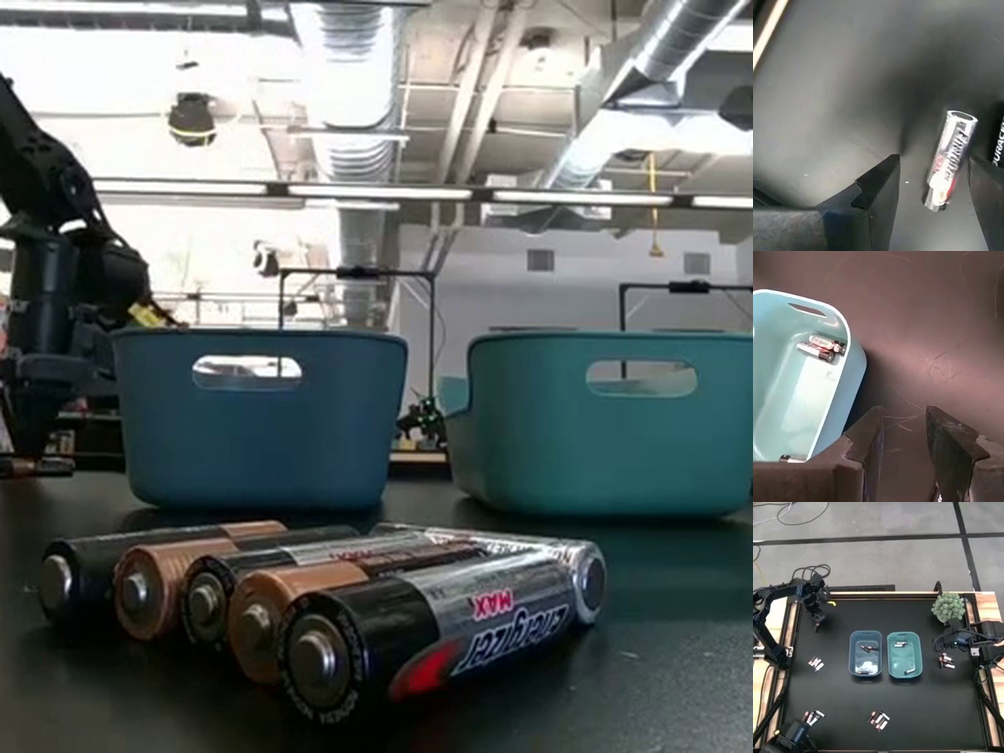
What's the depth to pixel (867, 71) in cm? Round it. 11 cm.
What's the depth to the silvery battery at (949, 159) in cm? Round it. 10 cm.
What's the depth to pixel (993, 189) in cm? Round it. 7 cm.
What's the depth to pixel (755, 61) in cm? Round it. 12 cm.
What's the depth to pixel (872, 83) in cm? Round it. 11 cm.
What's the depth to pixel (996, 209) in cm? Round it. 7 cm.
